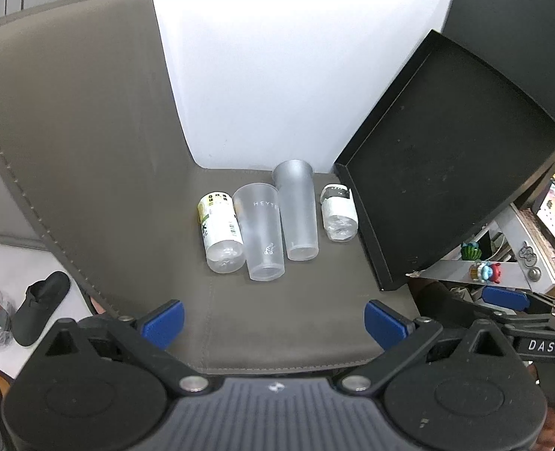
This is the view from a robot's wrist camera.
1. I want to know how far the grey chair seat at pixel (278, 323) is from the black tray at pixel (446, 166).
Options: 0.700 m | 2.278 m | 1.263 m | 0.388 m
0.388 m
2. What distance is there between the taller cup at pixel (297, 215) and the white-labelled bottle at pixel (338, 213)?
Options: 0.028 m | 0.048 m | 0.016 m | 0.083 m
0.083 m
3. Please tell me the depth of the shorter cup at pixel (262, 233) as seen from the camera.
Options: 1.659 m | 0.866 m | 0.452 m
0.452 m
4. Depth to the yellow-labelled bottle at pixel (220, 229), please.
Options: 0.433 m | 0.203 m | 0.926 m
0.433 m
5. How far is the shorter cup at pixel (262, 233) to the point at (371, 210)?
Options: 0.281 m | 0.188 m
0.281 m
